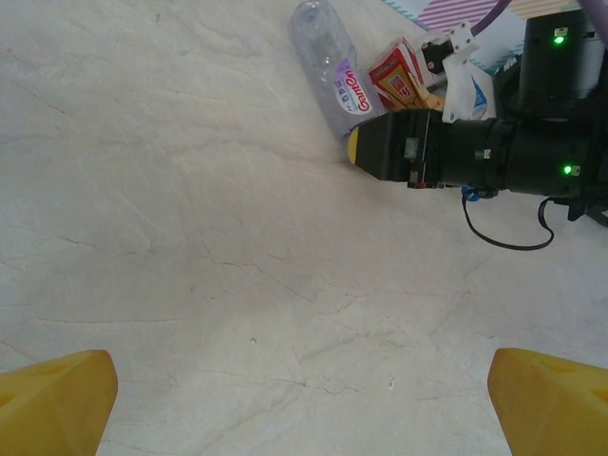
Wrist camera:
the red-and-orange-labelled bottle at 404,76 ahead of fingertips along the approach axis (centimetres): 38.7
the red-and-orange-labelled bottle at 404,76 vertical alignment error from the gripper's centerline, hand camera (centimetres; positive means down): -4.3
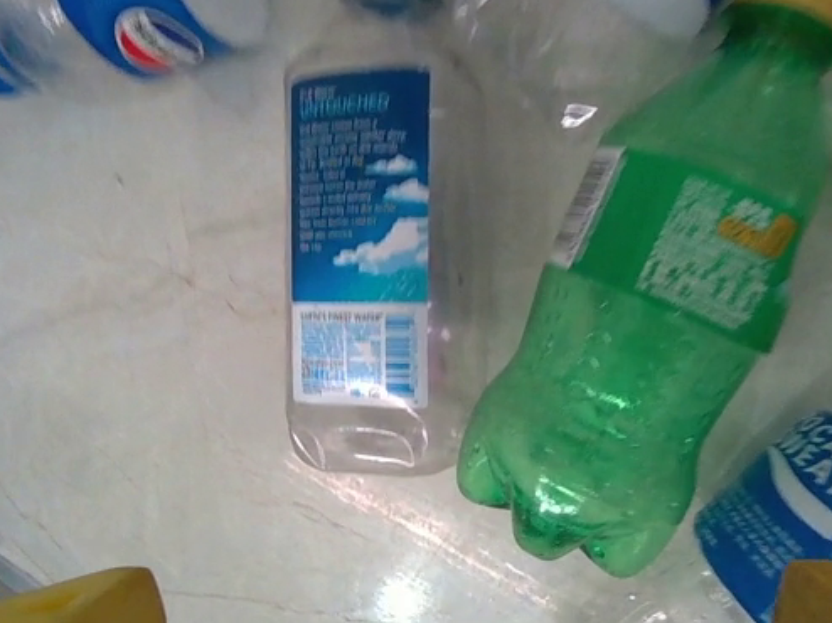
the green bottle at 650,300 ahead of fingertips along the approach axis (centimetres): 7.2
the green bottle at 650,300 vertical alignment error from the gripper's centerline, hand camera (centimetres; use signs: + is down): -1.7
